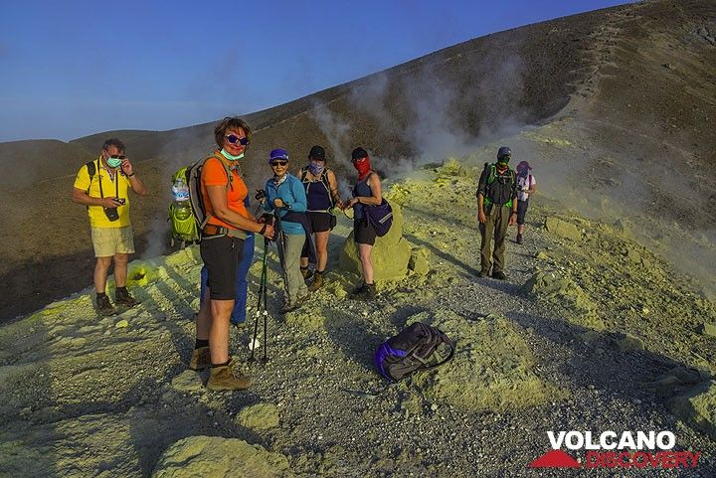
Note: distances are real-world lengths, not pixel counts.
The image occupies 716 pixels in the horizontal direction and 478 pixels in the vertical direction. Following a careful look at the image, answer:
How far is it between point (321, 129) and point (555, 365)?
27.3m

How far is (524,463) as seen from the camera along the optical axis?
318 cm

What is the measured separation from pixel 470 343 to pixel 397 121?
28.3 metres

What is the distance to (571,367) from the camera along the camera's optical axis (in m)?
4.19

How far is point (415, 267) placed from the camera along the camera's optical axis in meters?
6.15

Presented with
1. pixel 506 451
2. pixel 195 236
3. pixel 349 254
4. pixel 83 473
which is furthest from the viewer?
pixel 349 254

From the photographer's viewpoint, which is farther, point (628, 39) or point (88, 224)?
point (628, 39)

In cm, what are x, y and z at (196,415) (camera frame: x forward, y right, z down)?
(344, -111, 121)

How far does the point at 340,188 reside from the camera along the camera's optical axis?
1875 centimetres

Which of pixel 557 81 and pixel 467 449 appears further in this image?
pixel 557 81

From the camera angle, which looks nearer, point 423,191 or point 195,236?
point 195,236

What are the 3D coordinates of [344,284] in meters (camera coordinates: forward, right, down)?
(5.82, -0.16, 0.53)

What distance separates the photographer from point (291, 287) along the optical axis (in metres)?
5.16

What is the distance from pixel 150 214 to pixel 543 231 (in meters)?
13.9

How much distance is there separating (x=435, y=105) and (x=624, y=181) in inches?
819

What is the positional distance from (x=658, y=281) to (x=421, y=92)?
30370mm

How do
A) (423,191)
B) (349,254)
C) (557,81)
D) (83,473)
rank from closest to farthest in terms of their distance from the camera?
(83,473), (349,254), (423,191), (557,81)

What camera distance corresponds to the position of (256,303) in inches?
215

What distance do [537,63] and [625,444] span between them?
3880 centimetres

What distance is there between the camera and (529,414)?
3.60 metres

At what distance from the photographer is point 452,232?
8.34 meters

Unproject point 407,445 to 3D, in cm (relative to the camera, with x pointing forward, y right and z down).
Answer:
(331, 32, 136)

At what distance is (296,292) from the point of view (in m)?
5.20
